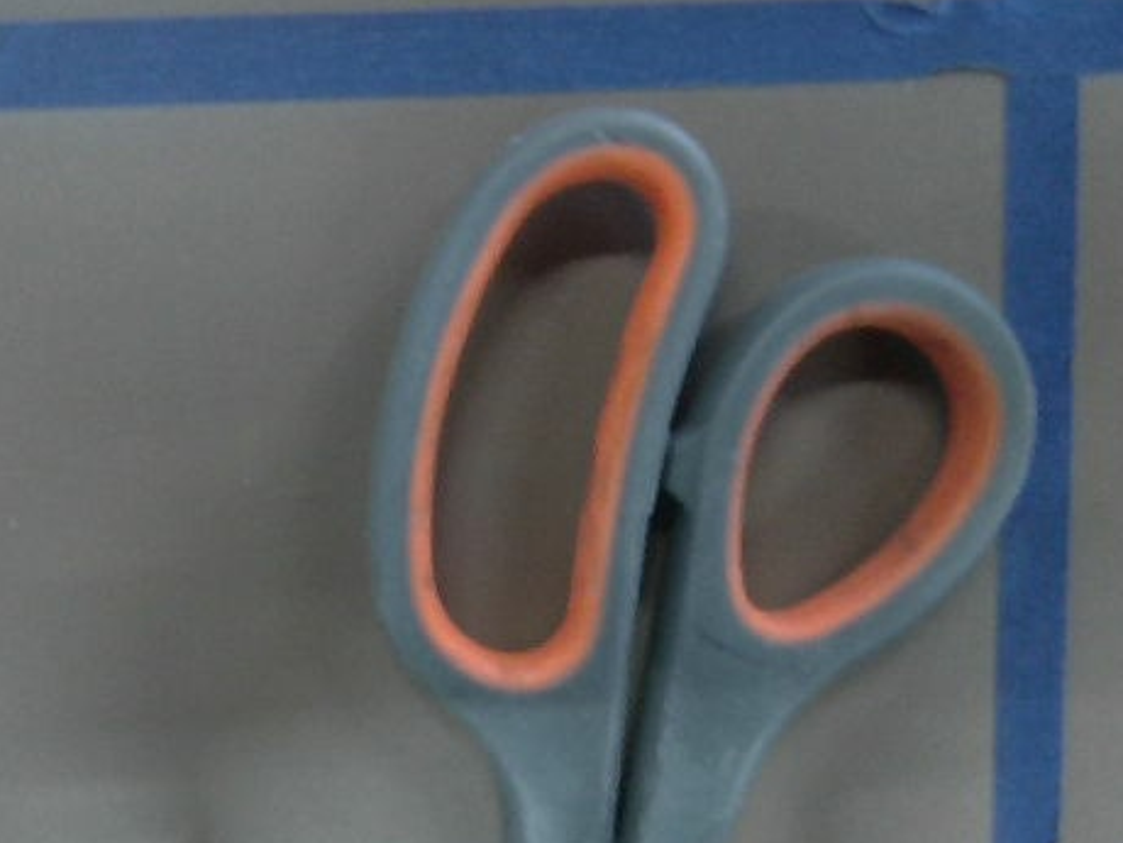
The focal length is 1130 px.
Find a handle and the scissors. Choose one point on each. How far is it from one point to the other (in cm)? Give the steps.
Handle: pixel (548, 704), depth ~ 14.0 cm
Scissors: pixel (623, 741), depth ~ 14.5 cm
Difference across the image ~ 1.2 cm
Depth difference = 14.5 - 14.0 = 0.5 cm
Straight-line distance = sqrt(difference across the image**2 + depth difference**2) = sqrt(1.2**2 + 0.5**2) = 1.3 cm
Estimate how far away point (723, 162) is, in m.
0.142
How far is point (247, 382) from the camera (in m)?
0.143
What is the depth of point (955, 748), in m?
0.155
